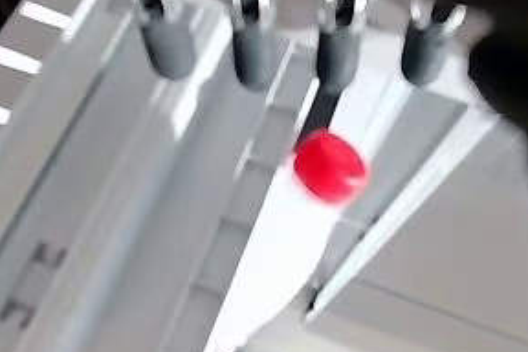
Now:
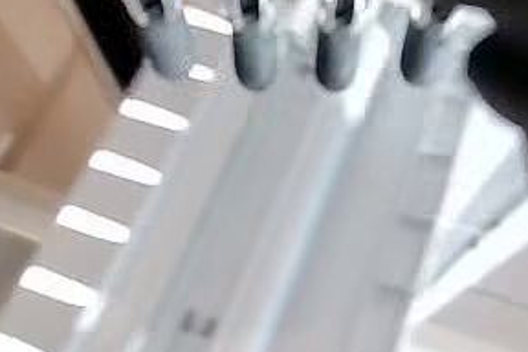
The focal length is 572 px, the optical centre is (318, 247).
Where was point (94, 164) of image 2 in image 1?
out of view
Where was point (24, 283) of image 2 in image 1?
out of view
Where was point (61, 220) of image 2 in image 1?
out of view
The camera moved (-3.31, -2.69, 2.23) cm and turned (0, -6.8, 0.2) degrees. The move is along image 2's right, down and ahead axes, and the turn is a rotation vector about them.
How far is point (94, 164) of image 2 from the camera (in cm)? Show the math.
In image 1: out of view, so can't triangulate
Estimated depth ≈ 27.1 cm
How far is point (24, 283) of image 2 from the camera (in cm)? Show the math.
In image 1: out of view, so can't triangulate
Estimated depth ≈ 25.7 cm
